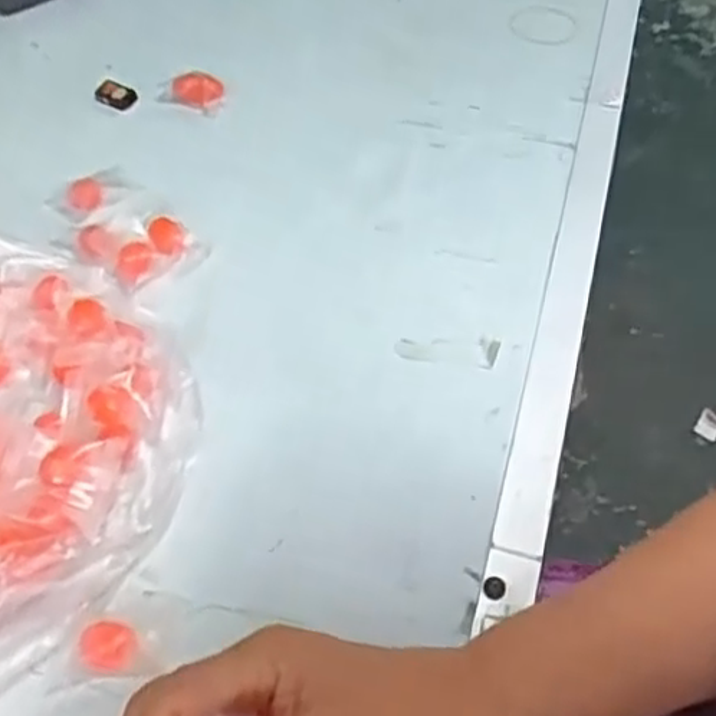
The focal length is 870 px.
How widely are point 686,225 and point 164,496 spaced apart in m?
1.24

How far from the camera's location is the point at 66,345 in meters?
0.47

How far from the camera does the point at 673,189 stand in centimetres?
151.5

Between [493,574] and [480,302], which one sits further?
[480,302]

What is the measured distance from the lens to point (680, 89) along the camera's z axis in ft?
5.66

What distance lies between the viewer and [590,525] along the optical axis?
1.11 meters

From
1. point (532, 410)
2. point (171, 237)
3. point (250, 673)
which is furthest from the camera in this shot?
point (171, 237)

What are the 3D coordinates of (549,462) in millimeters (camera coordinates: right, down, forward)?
(96, 52, 434)

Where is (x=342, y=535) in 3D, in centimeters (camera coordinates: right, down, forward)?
(-0.7, 8.3, 42.1)

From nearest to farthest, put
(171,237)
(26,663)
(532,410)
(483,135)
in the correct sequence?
(26,663) → (532,410) → (171,237) → (483,135)

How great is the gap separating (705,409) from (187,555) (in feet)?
3.16

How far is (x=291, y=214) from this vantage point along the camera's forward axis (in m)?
0.55

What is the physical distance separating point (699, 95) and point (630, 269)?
0.57 meters

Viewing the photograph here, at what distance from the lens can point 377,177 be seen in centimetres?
56.6

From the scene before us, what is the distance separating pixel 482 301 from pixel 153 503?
0.674 feet

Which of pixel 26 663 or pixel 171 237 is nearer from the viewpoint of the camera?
pixel 26 663

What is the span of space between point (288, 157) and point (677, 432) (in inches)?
31.97

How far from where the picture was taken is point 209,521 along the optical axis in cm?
42.5

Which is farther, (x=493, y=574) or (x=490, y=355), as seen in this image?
(x=490, y=355)

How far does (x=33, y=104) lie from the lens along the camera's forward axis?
62.6 centimetres

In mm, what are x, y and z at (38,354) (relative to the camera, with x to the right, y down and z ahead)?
(-169, -3, 478)

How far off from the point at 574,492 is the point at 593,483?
0.094 feet

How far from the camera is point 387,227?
53.5 cm
